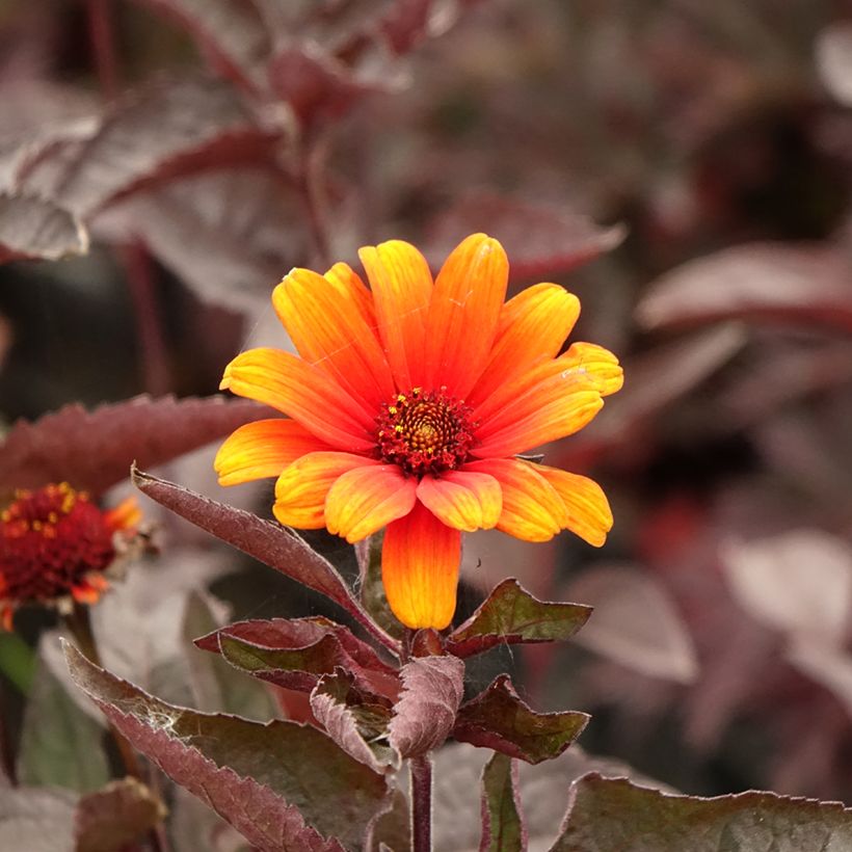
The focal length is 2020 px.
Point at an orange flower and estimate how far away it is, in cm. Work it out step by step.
Position in the image: (421, 411)
Endpoints: (221, 383), (583, 424)
Apparent size = sqrt((583 - 221)**2 + (424 - 383)**2) = 364 px
Physical size ~ 5.5 cm
Depth = focal length * physical size / apparent size = 2020 * 5.5 / 364 = 30.5 cm
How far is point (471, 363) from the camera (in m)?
0.31
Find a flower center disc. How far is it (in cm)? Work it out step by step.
Position in the image: (425, 431)
Endpoints: (376, 434), (472, 430)
Apparent size = sqrt((472 - 376)**2 + (434 - 430)**2) = 96 px
Physical size ~ 1.5 cm
Depth = focal length * physical size / apparent size = 2020 * 1.5 / 96 = 31.6 cm
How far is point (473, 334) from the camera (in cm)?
31.1
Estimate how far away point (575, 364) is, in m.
0.30
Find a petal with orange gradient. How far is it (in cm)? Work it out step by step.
Position in the image: (466, 313)
Endpoints: (451, 394), (484, 236)
Apparent size = sqrt((484 - 451)**2 + (394 - 236)**2) = 161 px
Physical size ~ 2.5 cm
Depth = focal length * physical size / apparent size = 2020 * 2.5 / 161 = 31.4 cm
